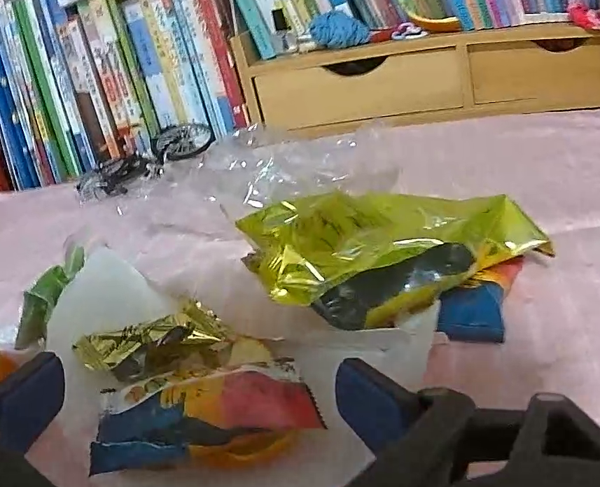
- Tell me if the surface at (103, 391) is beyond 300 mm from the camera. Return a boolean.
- False
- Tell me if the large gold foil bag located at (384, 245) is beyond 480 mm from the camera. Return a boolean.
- False
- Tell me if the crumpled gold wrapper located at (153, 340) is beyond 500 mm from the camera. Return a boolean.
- False
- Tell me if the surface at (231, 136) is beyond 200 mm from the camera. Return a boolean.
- True
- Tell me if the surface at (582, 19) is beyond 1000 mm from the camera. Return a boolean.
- False
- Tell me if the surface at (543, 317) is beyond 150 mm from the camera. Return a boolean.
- True
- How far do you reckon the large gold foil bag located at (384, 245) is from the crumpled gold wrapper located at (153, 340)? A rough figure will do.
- 106 mm.
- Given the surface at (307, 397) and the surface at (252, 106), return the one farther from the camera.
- The surface at (252, 106).
